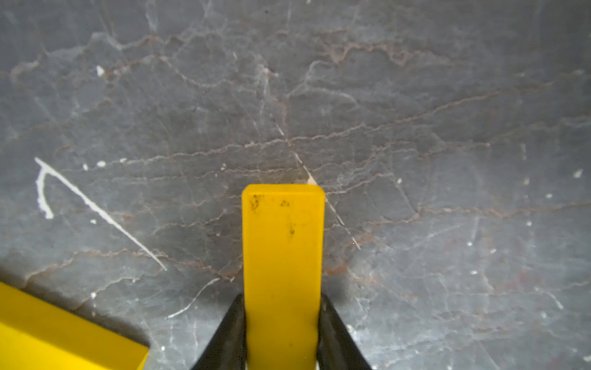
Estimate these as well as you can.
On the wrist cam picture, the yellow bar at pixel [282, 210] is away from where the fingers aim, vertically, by 4.9 cm up.
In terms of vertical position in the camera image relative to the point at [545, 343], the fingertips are further up.
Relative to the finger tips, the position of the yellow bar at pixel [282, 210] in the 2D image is higher.
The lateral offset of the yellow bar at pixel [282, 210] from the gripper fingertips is 0.3 cm left.
